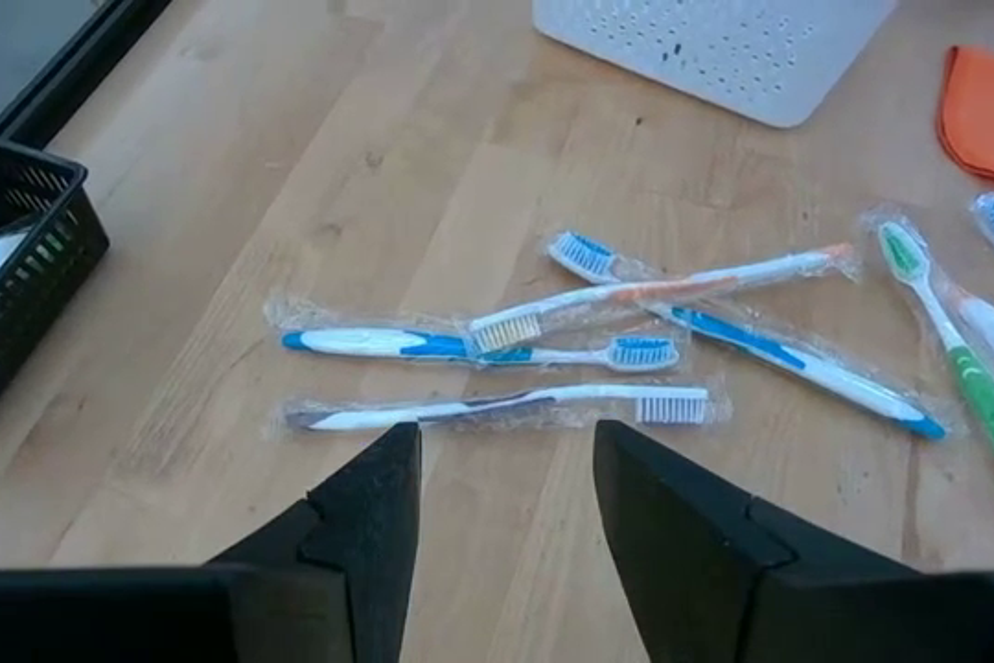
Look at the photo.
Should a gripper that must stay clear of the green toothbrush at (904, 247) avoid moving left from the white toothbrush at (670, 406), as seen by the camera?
no

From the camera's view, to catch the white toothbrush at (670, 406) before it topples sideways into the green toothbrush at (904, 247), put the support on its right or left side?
right

